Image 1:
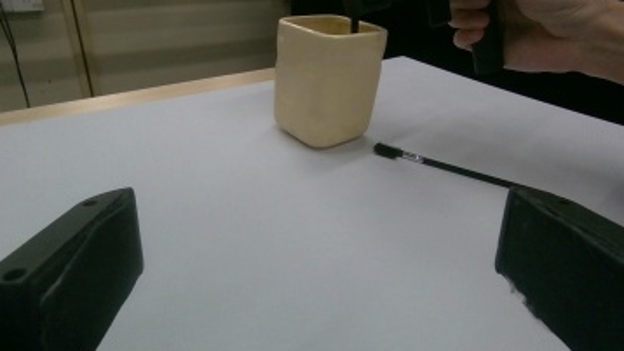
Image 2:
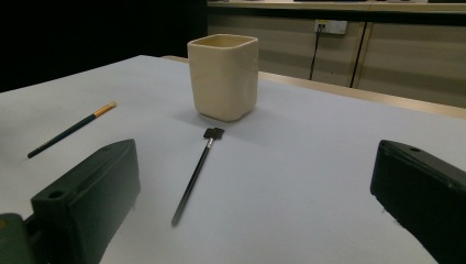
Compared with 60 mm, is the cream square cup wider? Yes.
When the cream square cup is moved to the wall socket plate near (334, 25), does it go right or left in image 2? right
